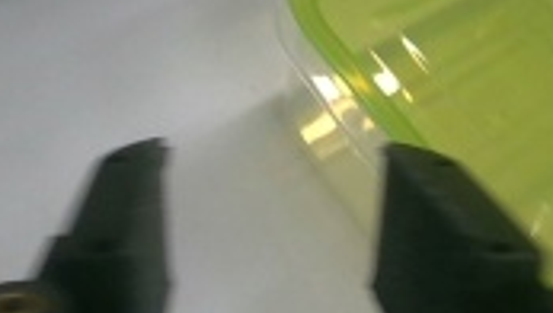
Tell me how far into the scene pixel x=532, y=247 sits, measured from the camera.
8.4 cm

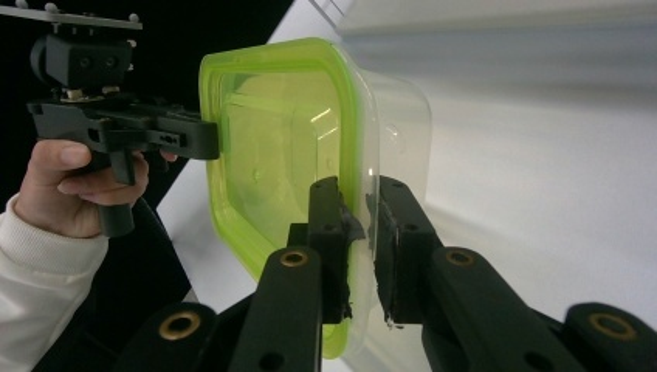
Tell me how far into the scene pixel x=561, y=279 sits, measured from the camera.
14.7 cm

